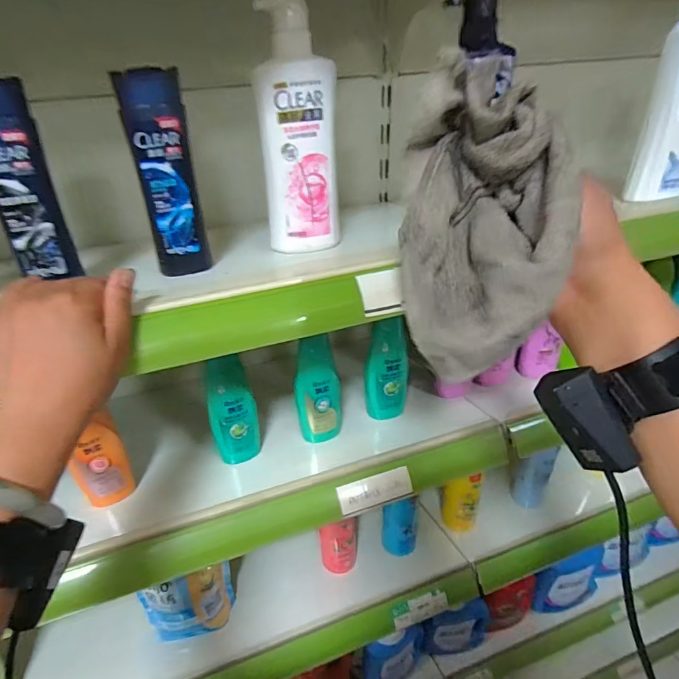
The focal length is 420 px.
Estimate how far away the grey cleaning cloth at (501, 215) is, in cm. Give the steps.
Edge pixels: (494, 57), (464, 382)
Real span ≈ 21.3 cm
Span in pixels = √((494 − 464)² + (382 − 57)²) = 326 px
Distance from the camera = focal length × real span ÷ span in pixels = 420 × 21.3 ÷ 326 = 27.4 cm
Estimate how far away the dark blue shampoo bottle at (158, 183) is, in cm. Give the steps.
Edge pixels: (140, 67), (180, 276)
Real span ≈ 20.1 cm
Span in pixels = √((180 − 140)² + (276 − 67)²) = 213 px
Distance from the camera = focal length × real span ÷ span in pixels = 420 × 20.1 ÷ 213 = 39.6 cm
